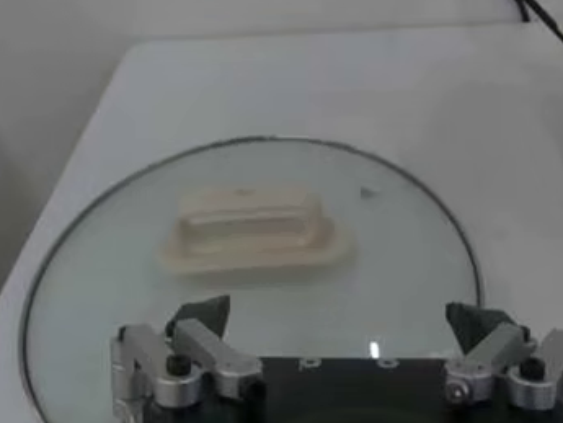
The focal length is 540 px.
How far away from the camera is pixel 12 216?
0.778m

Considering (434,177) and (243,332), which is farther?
(434,177)

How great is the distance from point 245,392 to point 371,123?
1.170 feet

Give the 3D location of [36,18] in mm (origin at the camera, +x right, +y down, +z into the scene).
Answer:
(-264, -208, 580)

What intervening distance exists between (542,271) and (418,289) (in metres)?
0.085

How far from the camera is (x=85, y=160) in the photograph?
17.93 inches

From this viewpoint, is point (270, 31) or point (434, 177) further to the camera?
point (270, 31)

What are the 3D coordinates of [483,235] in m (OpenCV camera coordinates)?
(0.142, 0.017, 0.369)

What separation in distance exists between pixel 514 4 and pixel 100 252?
500 mm

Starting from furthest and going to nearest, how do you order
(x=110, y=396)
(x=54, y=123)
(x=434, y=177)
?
(x=54, y=123) → (x=434, y=177) → (x=110, y=396)

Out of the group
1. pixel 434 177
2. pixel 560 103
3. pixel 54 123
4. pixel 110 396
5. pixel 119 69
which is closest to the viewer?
pixel 110 396

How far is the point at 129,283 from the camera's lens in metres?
0.353

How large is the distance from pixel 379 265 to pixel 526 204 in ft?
0.418

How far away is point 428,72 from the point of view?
1.704 ft

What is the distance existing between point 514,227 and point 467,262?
5.3cm

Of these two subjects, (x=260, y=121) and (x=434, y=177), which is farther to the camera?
(x=260, y=121)

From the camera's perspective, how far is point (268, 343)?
1.053 feet

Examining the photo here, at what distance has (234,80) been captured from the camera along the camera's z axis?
530 mm

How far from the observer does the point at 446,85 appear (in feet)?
1.644

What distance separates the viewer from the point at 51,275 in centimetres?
36.3

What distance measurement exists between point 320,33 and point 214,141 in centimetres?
21.5

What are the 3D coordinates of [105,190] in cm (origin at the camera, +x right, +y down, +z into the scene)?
(-13.6, -1.7, 42.5)

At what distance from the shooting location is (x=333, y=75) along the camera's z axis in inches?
20.75
